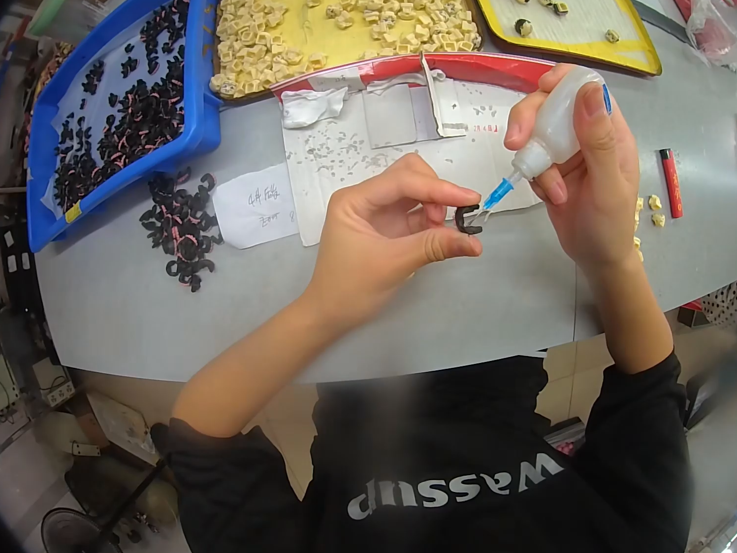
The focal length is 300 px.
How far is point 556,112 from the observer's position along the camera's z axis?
10.2cm

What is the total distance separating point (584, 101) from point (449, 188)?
7.8 centimetres

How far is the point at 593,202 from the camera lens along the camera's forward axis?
0.116 metres

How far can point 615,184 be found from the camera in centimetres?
10.2

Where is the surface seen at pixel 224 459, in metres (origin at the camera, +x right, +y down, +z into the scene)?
(-0.137, 0.169, 0.221)

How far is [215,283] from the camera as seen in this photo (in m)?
0.256

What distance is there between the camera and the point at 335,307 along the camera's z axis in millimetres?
178

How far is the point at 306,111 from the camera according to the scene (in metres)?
0.213

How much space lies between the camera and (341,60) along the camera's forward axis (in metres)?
0.205

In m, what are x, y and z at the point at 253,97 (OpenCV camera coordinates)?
(-0.102, -0.151, 0.214)

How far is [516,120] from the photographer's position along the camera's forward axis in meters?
0.112

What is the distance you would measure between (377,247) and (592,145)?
0.123 metres

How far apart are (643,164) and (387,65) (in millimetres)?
277

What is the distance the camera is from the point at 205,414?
8.57 inches

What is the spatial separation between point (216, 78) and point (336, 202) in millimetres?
170

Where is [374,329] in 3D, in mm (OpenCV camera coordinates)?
(5, 44, 248)
